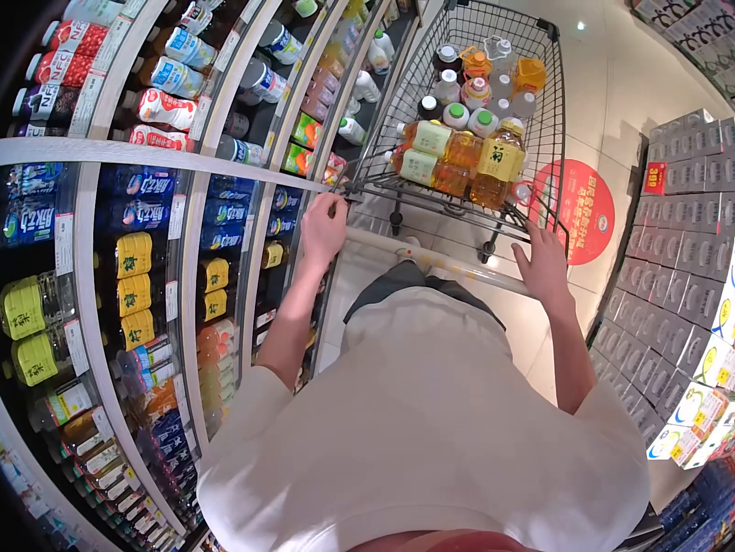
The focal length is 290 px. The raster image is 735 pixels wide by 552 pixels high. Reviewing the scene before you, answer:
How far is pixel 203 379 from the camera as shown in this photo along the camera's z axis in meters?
0.73

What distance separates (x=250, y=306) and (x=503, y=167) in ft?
2.62

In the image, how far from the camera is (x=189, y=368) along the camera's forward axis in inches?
23.08

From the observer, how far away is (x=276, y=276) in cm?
110.1

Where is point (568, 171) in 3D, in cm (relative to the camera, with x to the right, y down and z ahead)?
(102.0, -54.8, 111.9)

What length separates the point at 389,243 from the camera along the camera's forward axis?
52.1 cm

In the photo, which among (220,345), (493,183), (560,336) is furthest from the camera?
(220,345)

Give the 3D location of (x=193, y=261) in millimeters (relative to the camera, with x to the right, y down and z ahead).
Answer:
(-381, -31, 535)

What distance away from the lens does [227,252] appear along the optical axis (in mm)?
775

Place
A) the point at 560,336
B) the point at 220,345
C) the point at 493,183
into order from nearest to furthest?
the point at 560,336 → the point at 493,183 → the point at 220,345

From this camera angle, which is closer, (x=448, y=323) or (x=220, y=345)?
(x=448, y=323)

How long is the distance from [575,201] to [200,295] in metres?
1.64

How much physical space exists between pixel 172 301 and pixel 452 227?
4.093ft

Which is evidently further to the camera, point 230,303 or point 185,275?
point 230,303

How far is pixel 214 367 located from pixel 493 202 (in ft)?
2.97

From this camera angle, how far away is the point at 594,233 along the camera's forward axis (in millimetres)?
1121

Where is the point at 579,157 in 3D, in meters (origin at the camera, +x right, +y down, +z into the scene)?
(1.084, -0.627, 1.072)

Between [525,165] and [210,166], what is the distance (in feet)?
2.65

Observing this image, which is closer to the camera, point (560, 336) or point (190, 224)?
point (560, 336)

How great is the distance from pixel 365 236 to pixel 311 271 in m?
0.12

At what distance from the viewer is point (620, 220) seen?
104.8 centimetres

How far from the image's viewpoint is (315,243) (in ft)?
1.68

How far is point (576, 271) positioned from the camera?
1192 millimetres
